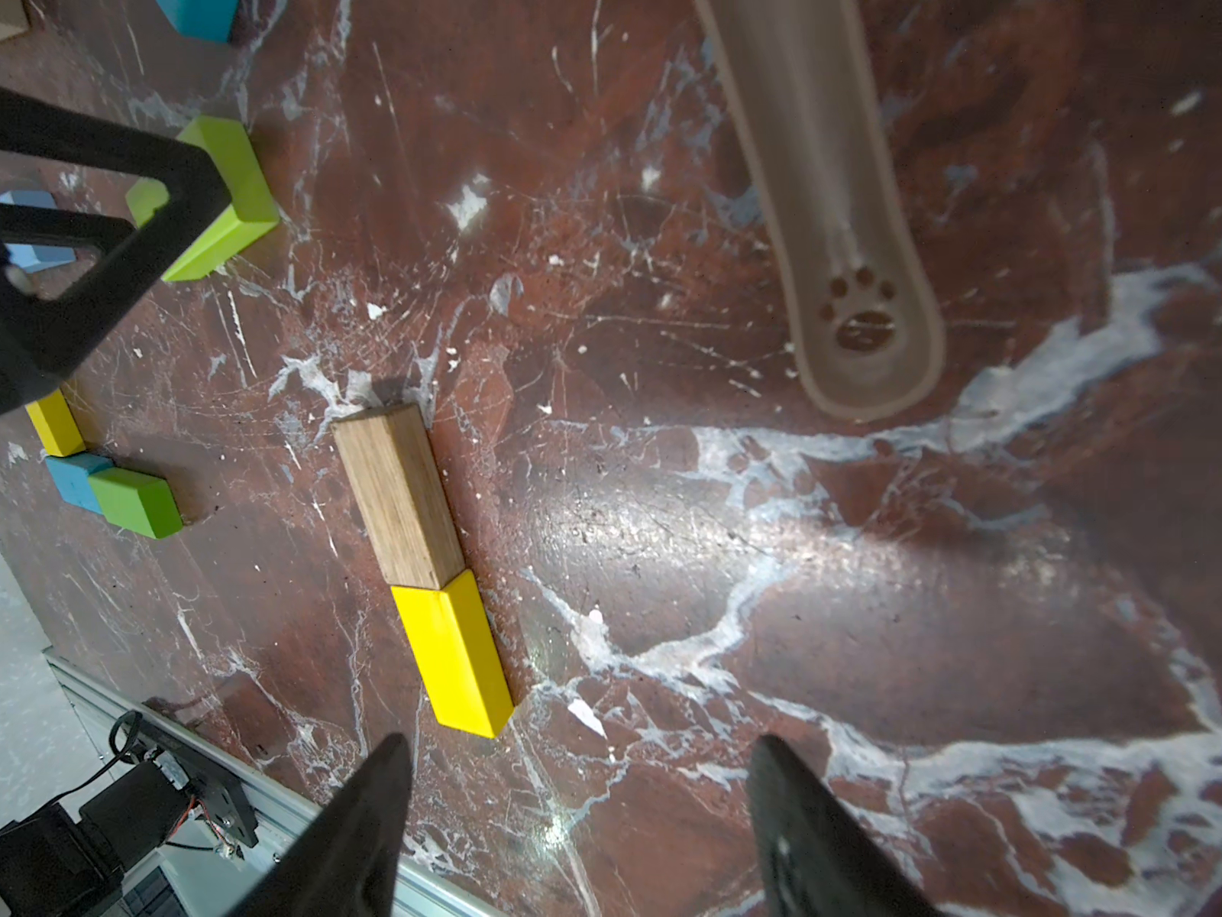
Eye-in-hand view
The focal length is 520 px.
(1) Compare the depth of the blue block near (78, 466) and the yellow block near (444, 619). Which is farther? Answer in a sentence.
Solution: The blue block is farther.
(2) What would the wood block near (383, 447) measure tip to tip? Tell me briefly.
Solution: 6 cm.
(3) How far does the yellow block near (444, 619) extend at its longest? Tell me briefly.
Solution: Estimated 6 cm.
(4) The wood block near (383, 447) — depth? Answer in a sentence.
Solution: Its depth is about 17 cm.
